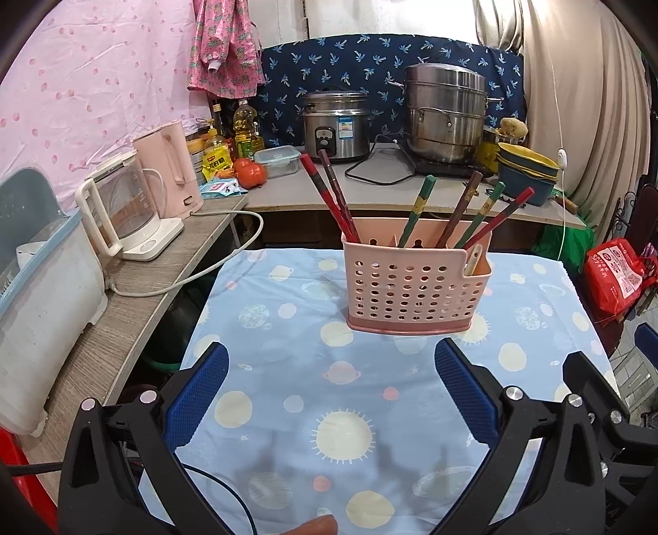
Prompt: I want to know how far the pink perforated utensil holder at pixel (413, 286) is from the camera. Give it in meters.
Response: 0.281

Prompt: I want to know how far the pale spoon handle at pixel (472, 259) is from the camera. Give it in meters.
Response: 0.302

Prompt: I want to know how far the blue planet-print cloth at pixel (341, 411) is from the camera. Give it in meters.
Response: 0.258

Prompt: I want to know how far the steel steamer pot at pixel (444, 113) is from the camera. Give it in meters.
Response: 0.574

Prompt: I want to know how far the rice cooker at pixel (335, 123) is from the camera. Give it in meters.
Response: 0.726

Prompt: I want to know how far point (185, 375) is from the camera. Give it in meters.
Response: 0.077

